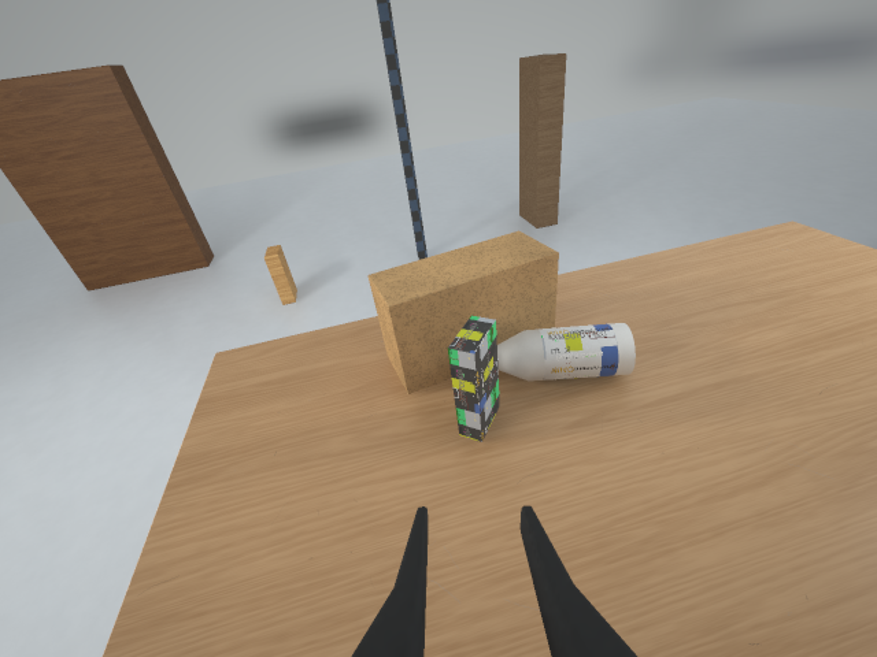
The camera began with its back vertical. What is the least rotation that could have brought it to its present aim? About 35°
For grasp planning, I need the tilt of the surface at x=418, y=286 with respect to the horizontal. About 0°
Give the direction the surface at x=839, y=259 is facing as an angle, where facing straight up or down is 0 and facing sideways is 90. About 0°
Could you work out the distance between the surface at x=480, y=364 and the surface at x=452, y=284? About 0.09 m
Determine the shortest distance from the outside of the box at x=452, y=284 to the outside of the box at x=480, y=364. About 0.04 m
